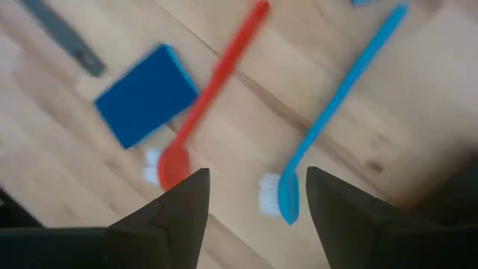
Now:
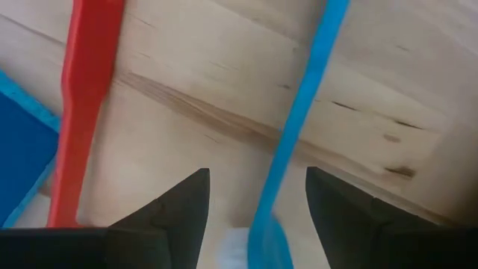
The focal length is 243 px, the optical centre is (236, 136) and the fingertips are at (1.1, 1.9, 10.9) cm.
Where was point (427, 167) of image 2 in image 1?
[390, 168]
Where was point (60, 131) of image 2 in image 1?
[199, 94]
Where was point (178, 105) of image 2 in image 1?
[264, 98]
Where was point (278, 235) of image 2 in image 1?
[295, 184]
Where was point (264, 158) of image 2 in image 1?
[299, 138]
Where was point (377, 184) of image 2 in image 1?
[360, 171]
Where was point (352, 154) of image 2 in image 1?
[350, 148]
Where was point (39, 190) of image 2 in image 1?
[168, 125]
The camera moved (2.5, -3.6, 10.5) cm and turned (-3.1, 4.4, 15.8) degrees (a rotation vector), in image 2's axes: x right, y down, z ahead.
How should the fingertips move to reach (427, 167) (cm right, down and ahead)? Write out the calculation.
Same point in image 1: (390, 168)
Lens distortion: small
Corrected for the turn = (390, 168) rotated by (3.1, -4.4, -15.8) degrees = (366, 115)
Parallax in x = 366 - 427 = -61 px
Pixels from centre = 366 - 236 = 130 px
Depth = (focal length * move right - pixels from centre * move ahead) / parallax = (243 * 2.5 - 130 * 10.5) / (-61) = (607.5 - 1365) / (-61) = -757.5 / (-61) = 12.4 cm
Right of the camera = (x - centre x) * depth / focal length = (427 - 236) * 12.4 / 243 = 9.7 cm
Down from the camera = (y - centre y) * depth / focal length = (167 - 136) * 12.4 / 243 = 1.6 cm
From the fingertips = (right, down, depth) - fingertips = (9.7, 1.6, 12.4) - (1.1, 1.9, 10.9) = (8.6, -0.3, 1.5) cm
Between the fingers? no
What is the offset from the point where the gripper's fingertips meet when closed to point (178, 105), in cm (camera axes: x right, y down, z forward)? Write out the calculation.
Same point in image 1: (264, 98)
Lens distortion: small
Corrected for the turn = (264, 98) rotated by (3.1, -4.4, -15.8) degrees = (232, 81)
Parallax in x = 232 - 178 = 54 px
Pixels from centre = 232 - 236 = -4 px
Depth = (focal length * move right - pixels from centre * move ahead) / parallax = (243 * 2.5 - (-4) * 10.5) / 54 = (607.5 - (-42)) / 54 = 649.5 / 54 = 12.0 cm
Right of the camera = (x - centre x) * depth / focal length = (178 - 236) * 12.0 / 243 = -2.9 cm
Down from the camera = (y - centre y) * depth / focal length = (105 - 136) * 12.0 / 243 = -1.5 cm
From the fingertips = (right, down, depth) - fingertips = (-2.9, -1.5, 12.0) - (1.1, 1.9, 10.9) = (-4.0, -3.4, 1.1) cm
Between the fingers? no
